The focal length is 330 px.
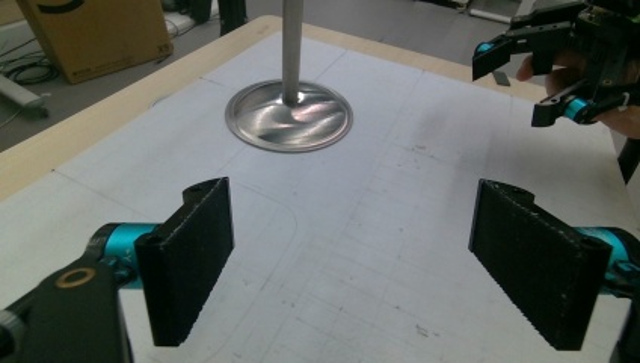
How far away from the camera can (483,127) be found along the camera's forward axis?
1.307ft

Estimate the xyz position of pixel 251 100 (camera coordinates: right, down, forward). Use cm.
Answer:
(-8.2, -9.6, 38.8)

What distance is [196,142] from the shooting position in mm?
336

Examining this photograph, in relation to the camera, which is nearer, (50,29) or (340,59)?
(340,59)

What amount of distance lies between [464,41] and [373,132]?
224.0 cm

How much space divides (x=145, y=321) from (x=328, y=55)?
0.425 m

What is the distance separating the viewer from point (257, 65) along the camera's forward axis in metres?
0.459

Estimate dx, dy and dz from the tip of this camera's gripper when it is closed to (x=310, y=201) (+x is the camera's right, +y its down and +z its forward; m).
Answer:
(-0.019, 0.011, 0.179)

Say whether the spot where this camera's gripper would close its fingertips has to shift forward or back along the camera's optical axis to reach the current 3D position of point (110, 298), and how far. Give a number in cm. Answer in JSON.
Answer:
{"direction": "back", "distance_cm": 5.8}

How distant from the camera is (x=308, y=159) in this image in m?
0.332

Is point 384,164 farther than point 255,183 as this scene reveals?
Yes

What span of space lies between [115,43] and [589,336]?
6.227 feet

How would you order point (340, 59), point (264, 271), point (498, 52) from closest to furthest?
point (264, 271) → point (498, 52) → point (340, 59)

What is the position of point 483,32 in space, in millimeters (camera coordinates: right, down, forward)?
(1188, -1083, 2364)

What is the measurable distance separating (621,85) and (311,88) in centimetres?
29.8

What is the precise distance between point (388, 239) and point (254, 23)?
1.710ft

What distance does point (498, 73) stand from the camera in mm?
539

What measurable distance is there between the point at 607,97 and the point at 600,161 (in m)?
0.178

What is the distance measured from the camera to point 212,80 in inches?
16.61

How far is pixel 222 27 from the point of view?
1.279 meters

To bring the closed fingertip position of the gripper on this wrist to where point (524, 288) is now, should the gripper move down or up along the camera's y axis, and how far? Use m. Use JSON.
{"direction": "down", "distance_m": 0.019}

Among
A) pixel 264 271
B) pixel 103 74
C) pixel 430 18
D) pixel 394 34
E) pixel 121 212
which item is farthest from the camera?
pixel 430 18

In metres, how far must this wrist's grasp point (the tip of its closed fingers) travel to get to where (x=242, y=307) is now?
0.148

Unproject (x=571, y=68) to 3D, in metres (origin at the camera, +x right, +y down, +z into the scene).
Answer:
(0.234, -0.105, 0.303)

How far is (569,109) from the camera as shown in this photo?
0.789ft

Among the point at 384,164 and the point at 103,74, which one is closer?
the point at 384,164

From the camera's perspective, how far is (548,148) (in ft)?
1.243
